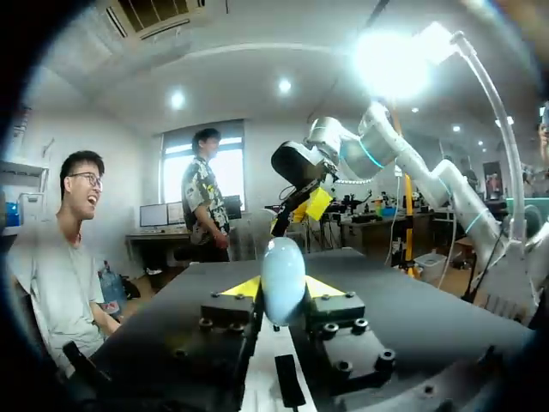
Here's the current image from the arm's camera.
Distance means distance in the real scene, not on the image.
Prompt: How far is the spot at <184, 118> located from the spot at <146, 283>?
Response: 261 centimetres

Prompt: Along the optical axis, what's the offset from the spot at <292, 351> to the spot at <154, 184>?
Response: 237 centimetres

Prompt: Tell me how far into the scene the spot at <294, 272> sits, measured from the camera.
Response: 9 centimetres

